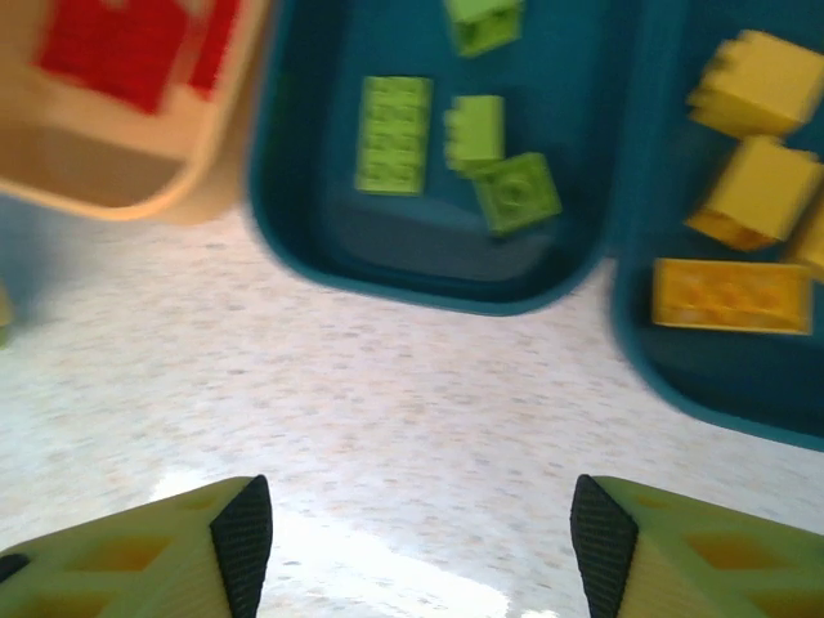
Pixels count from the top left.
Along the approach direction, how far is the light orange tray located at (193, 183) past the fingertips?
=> 16.2 centimeters
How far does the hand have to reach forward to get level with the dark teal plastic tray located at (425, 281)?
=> 18.5 centimeters
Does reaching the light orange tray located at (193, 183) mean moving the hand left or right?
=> left
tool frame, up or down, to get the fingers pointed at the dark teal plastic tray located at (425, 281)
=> down
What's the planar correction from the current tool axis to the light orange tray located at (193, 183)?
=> left 10.2 centimeters / up 2.5 centimeters
